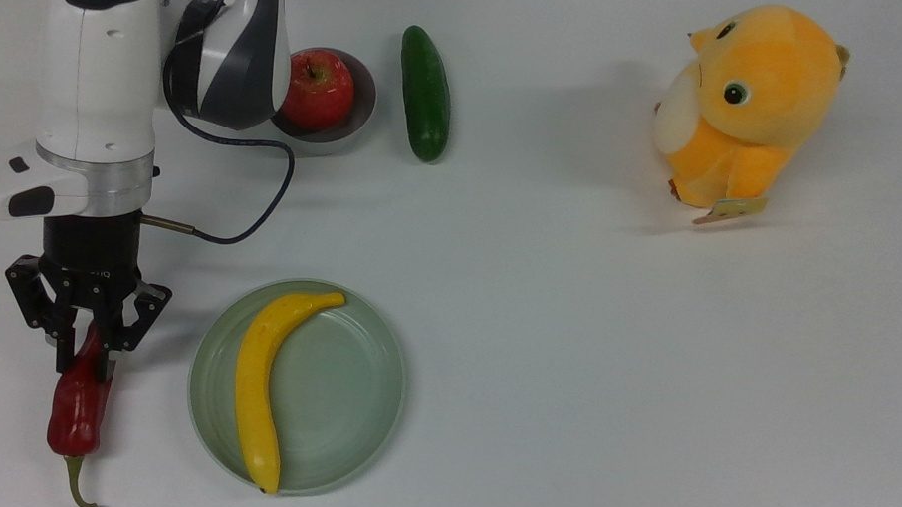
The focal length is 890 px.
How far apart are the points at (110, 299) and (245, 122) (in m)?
0.188
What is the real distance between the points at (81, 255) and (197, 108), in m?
0.151
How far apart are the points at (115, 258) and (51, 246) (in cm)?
5.1
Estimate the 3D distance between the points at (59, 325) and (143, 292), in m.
0.084
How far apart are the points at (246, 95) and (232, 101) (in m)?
0.014
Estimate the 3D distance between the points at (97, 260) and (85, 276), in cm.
4.4
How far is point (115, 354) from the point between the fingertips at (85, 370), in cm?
4.4
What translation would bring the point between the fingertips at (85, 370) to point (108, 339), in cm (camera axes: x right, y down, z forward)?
3.2, -3.3, -3.3
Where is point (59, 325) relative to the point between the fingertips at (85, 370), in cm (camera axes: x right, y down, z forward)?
-1.0, -4.5, -3.4
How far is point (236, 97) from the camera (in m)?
0.717
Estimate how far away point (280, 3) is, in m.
0.733
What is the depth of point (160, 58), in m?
0.665
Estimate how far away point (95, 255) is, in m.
0.705
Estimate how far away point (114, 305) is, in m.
0.752
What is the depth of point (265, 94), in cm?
72.7
